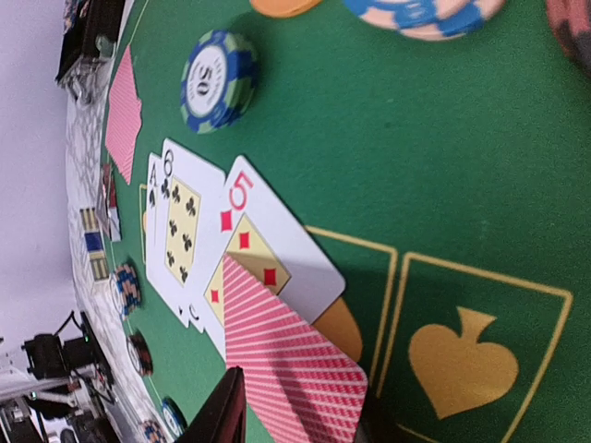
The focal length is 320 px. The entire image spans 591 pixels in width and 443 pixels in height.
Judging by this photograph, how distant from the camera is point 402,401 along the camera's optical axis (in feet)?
0.260

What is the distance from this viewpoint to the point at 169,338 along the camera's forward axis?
0.196 metres

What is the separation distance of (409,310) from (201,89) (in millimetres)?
102

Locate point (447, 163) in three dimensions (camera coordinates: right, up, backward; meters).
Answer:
(0.037, 0.013, -0.066)

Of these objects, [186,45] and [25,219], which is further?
[25,219]

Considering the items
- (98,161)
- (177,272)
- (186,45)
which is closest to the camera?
(186,45)

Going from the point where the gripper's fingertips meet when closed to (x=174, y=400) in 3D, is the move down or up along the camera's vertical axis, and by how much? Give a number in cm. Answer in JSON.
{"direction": "down", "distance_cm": 9.4}

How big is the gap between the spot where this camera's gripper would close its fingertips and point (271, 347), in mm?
13

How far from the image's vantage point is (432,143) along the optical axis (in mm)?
68

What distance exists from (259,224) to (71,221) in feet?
1.947

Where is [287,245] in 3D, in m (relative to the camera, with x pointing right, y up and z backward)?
(0.000, -0.009, -0.105)

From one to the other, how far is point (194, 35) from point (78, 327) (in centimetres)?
69.1

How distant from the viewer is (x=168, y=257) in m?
0.174

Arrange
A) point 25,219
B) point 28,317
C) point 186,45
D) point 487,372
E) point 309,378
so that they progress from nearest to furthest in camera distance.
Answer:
1. point 487,372
2. point 309,378
3. point 186,45
4. point 25,219
5. point 28,317

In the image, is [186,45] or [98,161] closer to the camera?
[186,45]

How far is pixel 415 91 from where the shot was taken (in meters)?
0.069

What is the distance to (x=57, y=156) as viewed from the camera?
560 mm

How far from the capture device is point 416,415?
7.6cm

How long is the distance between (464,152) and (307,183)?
0.048 metres

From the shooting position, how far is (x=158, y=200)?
0.580 ft

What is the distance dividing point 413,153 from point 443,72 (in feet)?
0.070

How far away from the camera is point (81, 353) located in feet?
1.639

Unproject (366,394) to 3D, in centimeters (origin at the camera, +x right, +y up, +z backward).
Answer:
(2.0, -4.6, -7.3)

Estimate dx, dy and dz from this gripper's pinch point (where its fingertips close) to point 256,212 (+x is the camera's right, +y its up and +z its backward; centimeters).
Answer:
(-1.3, 5.4, -2.1)

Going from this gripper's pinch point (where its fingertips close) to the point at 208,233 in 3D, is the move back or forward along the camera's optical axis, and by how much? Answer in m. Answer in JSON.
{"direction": "forward", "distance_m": 0.046}

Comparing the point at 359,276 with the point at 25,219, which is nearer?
the point at 359,276

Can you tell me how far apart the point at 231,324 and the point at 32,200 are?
69.0cm
